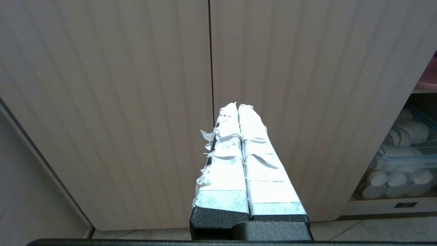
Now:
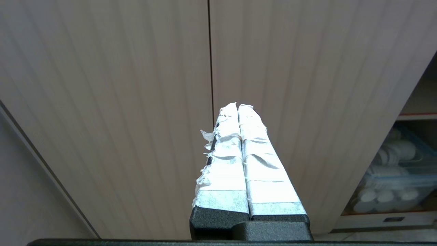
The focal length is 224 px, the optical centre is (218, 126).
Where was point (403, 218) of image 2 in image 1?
[415, 203]
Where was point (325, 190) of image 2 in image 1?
[334, 169]
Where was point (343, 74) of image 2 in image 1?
[361, 23]
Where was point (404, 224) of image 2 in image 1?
[416, 210]
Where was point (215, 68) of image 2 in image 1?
[214, 12]
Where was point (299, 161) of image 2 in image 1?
[307, 133]
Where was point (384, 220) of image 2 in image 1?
[395, 206]
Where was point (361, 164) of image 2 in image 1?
[375, 138]
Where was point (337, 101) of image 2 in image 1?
[352, 58]
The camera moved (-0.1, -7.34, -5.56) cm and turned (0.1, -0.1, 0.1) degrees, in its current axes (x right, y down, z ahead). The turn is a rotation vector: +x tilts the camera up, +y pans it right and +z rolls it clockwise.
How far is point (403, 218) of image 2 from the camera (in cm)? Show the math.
Same point in image 1: (415, 203)
Lens distortion: small
With the camera's turn undone = (415, 203) rotated by (-0.1, 0.1, -0.1) degrees = (416, 203)
Shift in y = 203 - 218 = -15 px
Pixels from centre = 203 - 126 = 77 px
Depth = (focal length · move down - pixels from centre · move ahead) / shift = (224 · (-7.34) - 77 · (-5.56)) / (-15) = (-1644.16 - (-428.12)) / (-15) = -1216.04 / (-15) = 81.1 cm
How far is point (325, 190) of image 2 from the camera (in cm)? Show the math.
Same point in image 1: (334, 169)
Lens distortion: small
With the camera's turn undone = (334, 169) rotated by (-0.1, 0.1, -0.1) degrees = (335, 169)
Shift in y = 169 - 190 = -21 px
Pixels from centre = 169 - 126 = 43 px
Depth = (focal length · move down - pixels from centre · move ahead) / shift = (224 · (-7.34) - 43 · (-5.56)) / (-21) = (-1644.16 - (-239.08)) / (-21) = -1405.08 / (-21) = 66.9 cm
